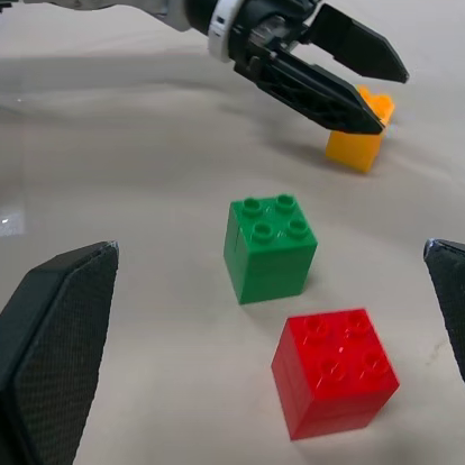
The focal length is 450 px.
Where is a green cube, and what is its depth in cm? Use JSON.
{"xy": [270, 245], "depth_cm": 17.7}
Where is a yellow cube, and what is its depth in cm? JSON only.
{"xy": [359, 146], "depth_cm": 26.6}
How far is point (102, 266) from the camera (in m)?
0.090
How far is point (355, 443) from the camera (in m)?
0.161
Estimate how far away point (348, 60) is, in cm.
30.2
